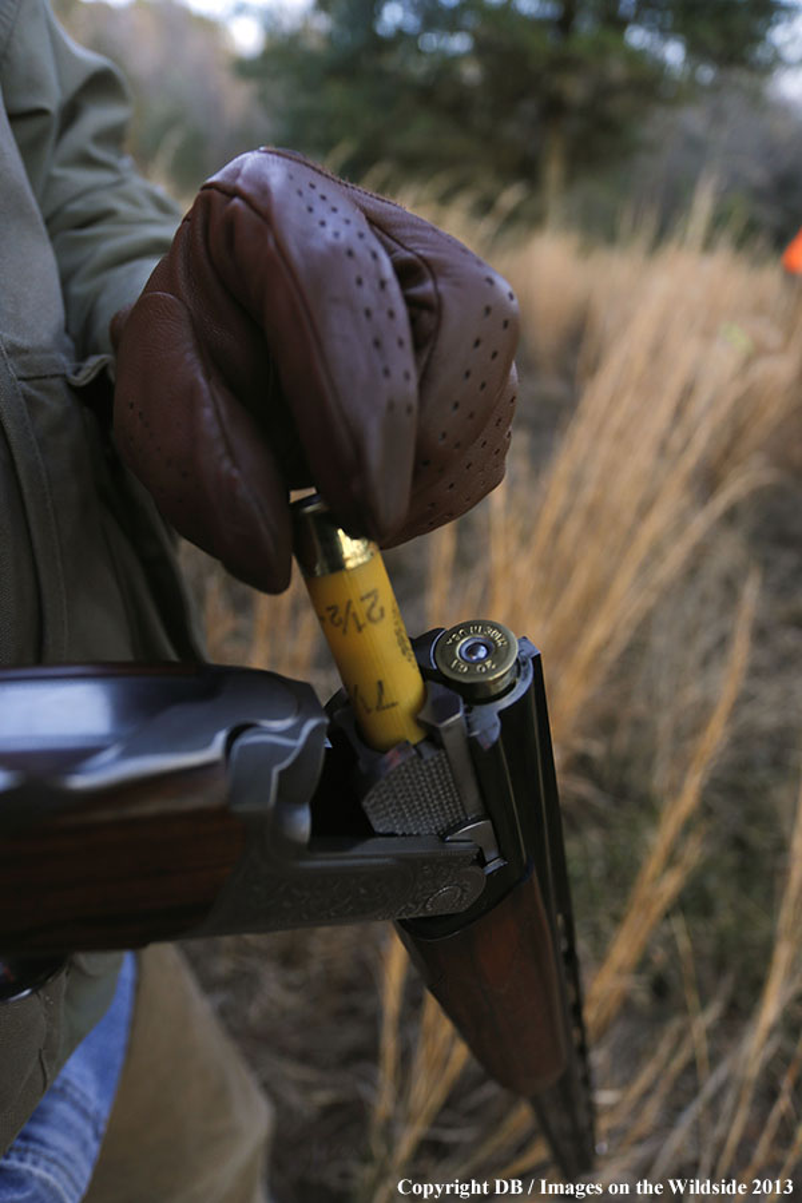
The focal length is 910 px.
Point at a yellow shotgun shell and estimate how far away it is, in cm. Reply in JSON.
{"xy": [360, 624], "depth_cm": 20.4}
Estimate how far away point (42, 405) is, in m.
0.26
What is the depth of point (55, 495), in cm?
25.8
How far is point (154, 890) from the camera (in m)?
0.19
